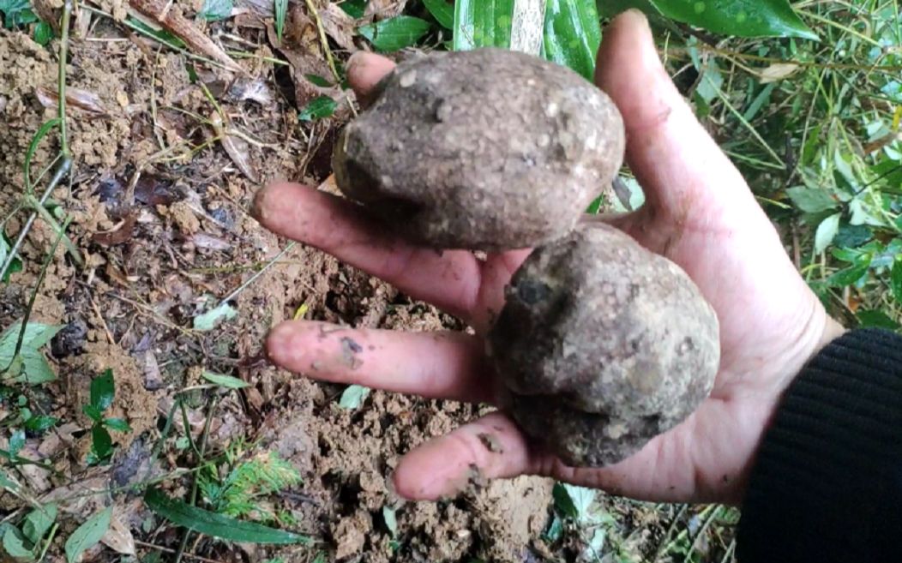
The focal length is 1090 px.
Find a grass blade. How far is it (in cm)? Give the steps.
Location: (217, 522)
Endpoints: (144, 502), (309, 543)
Span in pixels = sqrt((309 - 144)^2 + (543 - 502)^2) = 170 px
Real span ≈ 8.0 cm
Depth = focal length * real span / span in pixels = 1090 * 8.0 / 170 = 51.3 cm
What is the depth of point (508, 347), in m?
0.46
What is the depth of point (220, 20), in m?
0.62
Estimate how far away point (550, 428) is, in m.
0.46
